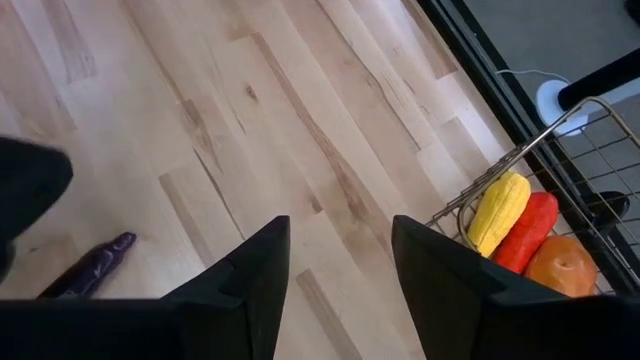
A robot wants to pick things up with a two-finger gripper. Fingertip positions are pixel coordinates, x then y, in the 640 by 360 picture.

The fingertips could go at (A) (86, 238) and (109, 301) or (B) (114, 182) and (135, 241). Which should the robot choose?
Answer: A

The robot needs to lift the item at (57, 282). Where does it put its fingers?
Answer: [[76, 249], [122, 285]]

